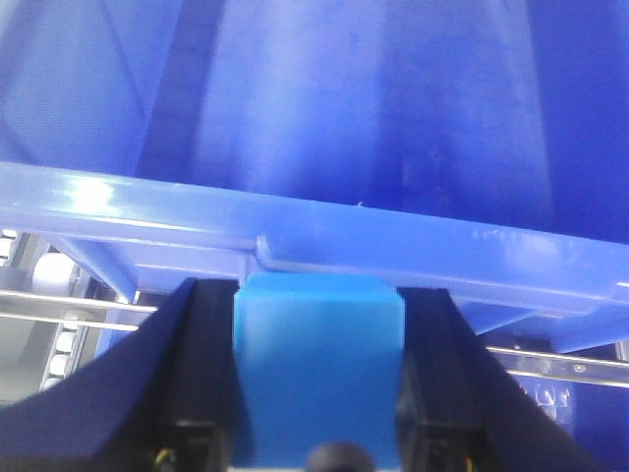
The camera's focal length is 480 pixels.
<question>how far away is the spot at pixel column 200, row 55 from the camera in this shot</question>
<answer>roughly 39.0 cm</answer>
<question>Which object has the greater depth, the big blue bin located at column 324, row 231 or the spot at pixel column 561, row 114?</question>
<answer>the spot at pixel column 561, row 114</answer>
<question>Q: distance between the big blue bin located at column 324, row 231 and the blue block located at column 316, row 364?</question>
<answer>roughly 6.9 cm</answer>
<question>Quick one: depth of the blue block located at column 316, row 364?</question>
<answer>roughly 9.4 cm</answer>
